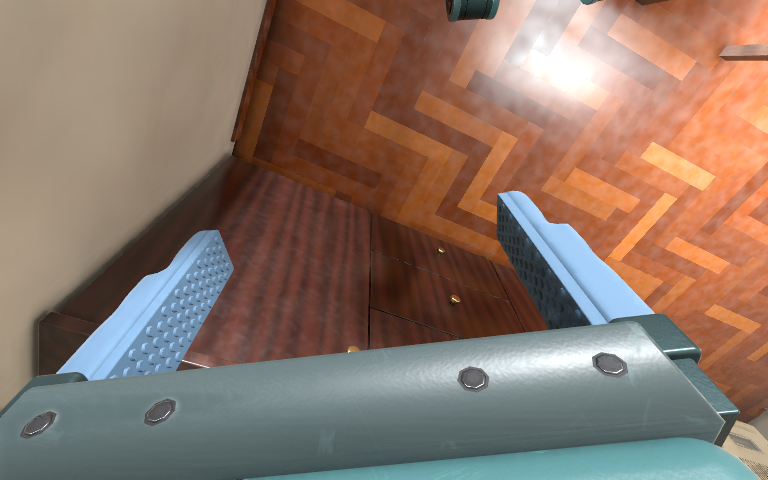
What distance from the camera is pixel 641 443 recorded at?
0.05 meters

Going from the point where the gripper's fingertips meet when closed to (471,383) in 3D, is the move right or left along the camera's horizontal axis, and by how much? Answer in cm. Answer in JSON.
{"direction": "right", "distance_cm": 2.3}

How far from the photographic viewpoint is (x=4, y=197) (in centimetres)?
41.8

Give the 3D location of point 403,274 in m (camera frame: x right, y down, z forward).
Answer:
(0.060, 0.107, 1.154)

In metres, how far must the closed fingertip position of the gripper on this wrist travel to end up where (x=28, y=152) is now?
0.49

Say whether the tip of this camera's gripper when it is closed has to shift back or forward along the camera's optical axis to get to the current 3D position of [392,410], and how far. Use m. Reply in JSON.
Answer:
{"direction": "back", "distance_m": 0.097}

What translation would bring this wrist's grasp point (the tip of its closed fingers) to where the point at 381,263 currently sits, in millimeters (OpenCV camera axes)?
(2, 75, 998)

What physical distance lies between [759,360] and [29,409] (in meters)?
2.88

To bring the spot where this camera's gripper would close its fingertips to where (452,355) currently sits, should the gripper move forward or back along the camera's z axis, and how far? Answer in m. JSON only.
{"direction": "back", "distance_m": 0.090}

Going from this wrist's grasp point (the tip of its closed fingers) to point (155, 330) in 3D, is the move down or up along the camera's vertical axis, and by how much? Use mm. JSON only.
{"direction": "down", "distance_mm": 29}

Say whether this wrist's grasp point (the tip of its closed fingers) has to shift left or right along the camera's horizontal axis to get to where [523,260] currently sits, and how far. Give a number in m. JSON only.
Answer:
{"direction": "right", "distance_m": 0.056}

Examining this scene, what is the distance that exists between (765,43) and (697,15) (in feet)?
0.89

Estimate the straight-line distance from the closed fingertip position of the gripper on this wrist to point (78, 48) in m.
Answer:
0.51

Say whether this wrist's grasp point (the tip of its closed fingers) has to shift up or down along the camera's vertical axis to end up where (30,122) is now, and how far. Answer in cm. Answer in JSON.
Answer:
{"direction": "up", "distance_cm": 12.7}

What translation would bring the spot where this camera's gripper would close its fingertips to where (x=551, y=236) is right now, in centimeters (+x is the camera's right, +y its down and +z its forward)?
(6.0, 0.2, -4.1)

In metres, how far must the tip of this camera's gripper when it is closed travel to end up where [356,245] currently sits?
1.02

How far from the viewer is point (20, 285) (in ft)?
1.64

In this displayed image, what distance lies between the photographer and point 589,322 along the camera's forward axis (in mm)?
82

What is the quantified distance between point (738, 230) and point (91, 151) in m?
2.18

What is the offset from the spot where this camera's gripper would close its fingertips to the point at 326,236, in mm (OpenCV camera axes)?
(-166, -8, 988)
